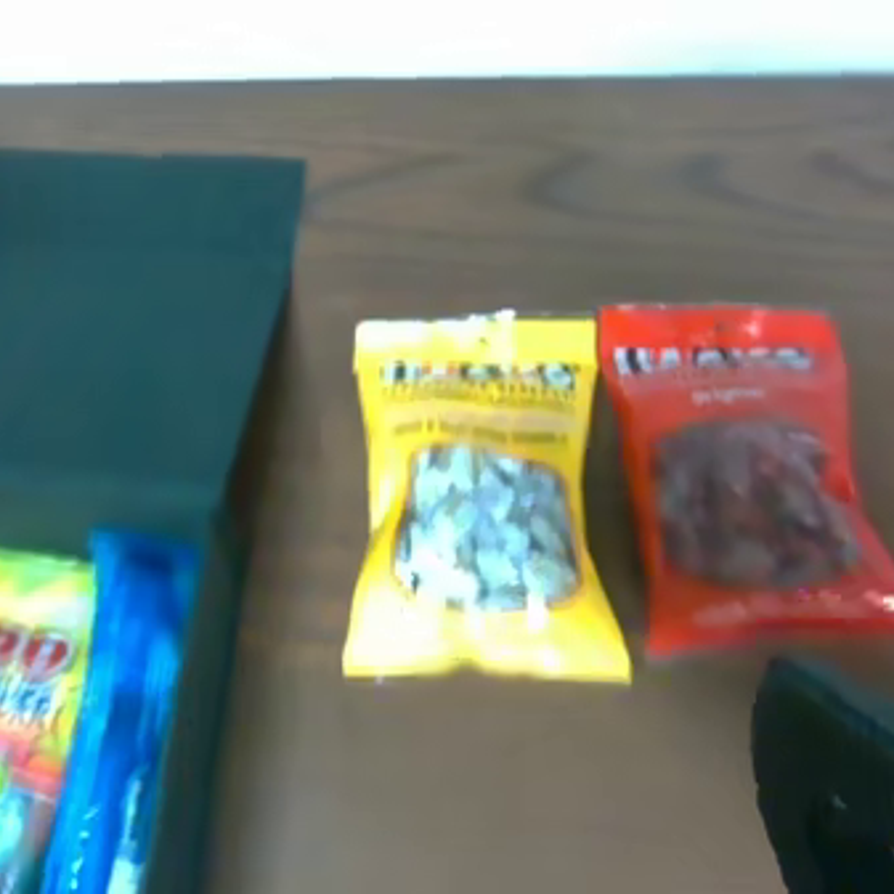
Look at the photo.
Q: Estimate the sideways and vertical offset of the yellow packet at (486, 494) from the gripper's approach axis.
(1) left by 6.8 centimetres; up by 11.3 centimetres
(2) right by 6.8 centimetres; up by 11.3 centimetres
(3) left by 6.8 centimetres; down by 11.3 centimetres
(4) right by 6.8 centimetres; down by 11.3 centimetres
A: (4) right by 6.8 centimetres; down by 11.3 centimetres
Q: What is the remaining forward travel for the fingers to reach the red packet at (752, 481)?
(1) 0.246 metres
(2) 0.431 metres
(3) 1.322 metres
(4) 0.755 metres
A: (1) 0.246 metres
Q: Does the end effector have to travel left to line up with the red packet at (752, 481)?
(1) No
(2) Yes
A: (1) No
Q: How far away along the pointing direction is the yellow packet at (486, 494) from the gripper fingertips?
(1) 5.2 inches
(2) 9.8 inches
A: (2) 9.8 inches
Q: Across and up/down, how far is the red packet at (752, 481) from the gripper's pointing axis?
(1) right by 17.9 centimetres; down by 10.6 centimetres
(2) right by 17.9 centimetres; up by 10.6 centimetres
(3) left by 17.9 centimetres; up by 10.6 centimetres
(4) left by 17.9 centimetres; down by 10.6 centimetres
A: (1) right by 17.9 centimetres; down by 10.6 centimetres
